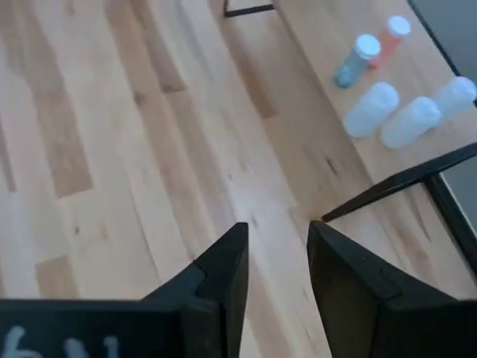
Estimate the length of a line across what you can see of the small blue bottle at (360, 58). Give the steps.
True span ≈ 6.3 cm
Edge pixels: (343, 87), (373, 37)
Span in the image = √((373 − 343)² + (87 − 37)²) = 58 px
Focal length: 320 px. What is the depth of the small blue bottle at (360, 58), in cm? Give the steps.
Depth = focal length × true span / span in the image = 320 × 6.3 / 58 = 34.8 cm
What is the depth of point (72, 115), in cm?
46.6
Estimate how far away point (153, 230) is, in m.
0.43
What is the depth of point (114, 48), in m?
0.52
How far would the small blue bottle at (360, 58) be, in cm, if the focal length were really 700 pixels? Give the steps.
Depth = focal length × true span / span in the image = 700 × 6.3 / 58 = 76.0 cm
